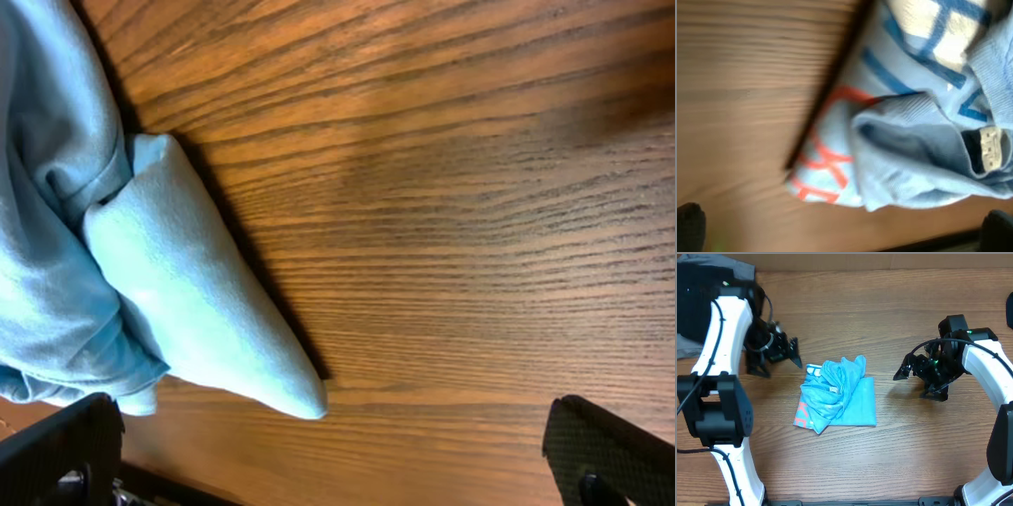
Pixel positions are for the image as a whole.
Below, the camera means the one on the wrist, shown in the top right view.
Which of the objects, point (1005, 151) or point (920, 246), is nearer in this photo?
point (1005, 151)

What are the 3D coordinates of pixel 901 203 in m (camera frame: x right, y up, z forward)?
(0.038, -0.051, 0.202)

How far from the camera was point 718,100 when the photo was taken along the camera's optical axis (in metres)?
0.178

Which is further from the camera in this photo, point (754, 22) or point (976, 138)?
point (976, 138)

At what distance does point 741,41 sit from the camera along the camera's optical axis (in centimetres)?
15.6

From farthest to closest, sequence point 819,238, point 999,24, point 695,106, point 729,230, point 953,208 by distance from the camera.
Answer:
point 953,208 > point 819,238 > point 729,230 > point 695,106 > point 999,24

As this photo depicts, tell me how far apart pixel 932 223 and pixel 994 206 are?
0.103 meters

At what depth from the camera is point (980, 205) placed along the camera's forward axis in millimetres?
423

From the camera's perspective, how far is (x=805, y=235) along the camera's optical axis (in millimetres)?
335

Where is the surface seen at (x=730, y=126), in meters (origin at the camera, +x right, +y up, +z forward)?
(-0.074, 0.000, 0.194)

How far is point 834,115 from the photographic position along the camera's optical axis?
0.179 metres

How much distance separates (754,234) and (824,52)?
0.214 m

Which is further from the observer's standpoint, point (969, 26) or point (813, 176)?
point (813, 176)

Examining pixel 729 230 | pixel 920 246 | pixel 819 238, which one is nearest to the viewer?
pixel 729 230

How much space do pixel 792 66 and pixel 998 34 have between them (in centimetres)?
11.0

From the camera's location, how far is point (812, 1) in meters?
0.151

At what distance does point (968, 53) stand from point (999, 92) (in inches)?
1.09

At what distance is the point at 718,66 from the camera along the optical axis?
0.531 feet

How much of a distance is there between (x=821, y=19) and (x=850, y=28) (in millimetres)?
19

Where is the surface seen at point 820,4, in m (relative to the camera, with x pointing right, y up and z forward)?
(-0.013, 0.063, 0.153)

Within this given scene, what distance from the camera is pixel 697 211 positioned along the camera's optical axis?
0.305ft

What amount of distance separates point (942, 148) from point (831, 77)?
80mm

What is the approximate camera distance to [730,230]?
283 mm
